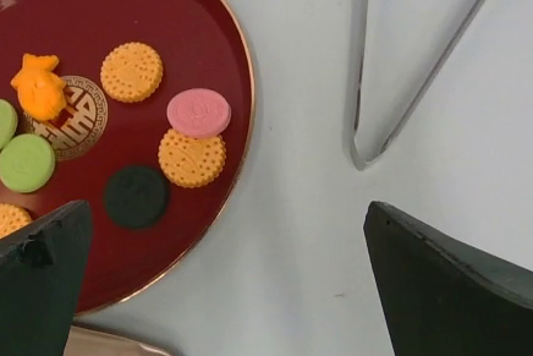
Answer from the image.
Q1. In the camera's view, which direction should the gripper travel to reach the black cookie, right or left? Answer in JSON.
A1. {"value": "left"}

Q2. Drag the black cookie horizontally toward the nearest side edge of the frame. Which of its sides is at the back, left or right? Answer in JSON.
A2. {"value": "right"}

